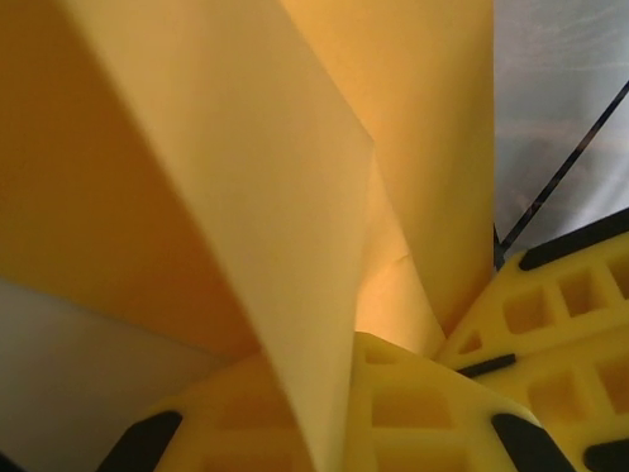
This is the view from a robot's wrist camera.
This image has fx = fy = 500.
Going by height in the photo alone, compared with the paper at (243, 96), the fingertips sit lower.
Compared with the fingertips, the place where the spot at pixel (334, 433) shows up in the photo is lower.
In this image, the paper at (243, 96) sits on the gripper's left.
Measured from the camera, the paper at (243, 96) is 2.5 inches away.
